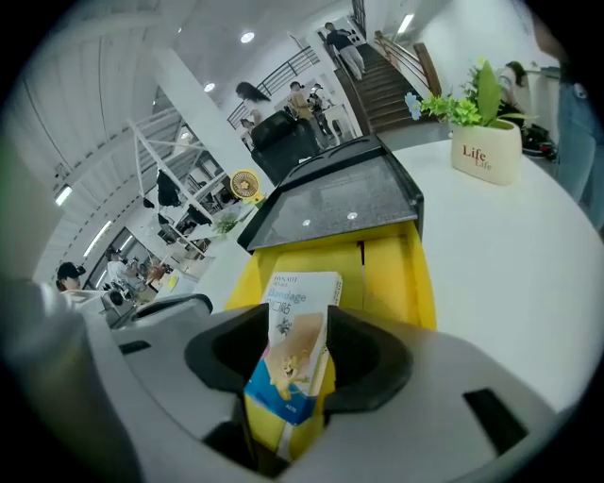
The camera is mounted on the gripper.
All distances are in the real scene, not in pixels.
The Euclidean distance from the spot at pixel x=269, y=171 to the spot at pixel x=259, y=158 measures 13.0 cm.
Relative to the camera, the spot at pixel x=194, y=308 sits at a depth of 10.2 cm.
Along the camera's viewing axis, the spot at pixel x=343, y=148 is 24.7 cm out.
From the spot at pixel x=194, y=308 to the spot at pixel x=324, y=192 it is 19.6 cm.
